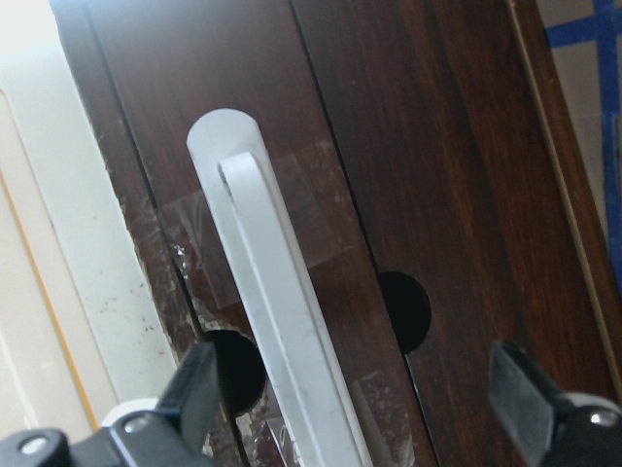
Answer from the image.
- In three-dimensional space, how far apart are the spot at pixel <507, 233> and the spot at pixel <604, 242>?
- Around 5.1 cm, point to point.
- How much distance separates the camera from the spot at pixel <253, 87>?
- About 19.6 cm.
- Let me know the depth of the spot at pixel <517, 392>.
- About 11.8 cm from the camera.
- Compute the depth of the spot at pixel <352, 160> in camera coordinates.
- Depth: 20.3 cm.
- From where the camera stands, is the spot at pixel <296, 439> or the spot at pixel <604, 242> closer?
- Pretty sure it's the spot at pixel <296, 439>.
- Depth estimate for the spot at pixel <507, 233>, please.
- Its depth is about 21.4 cm.
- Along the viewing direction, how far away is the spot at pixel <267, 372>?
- Depth: 18.3 cm.
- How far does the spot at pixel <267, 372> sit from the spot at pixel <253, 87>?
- Close to 12.0 cm.
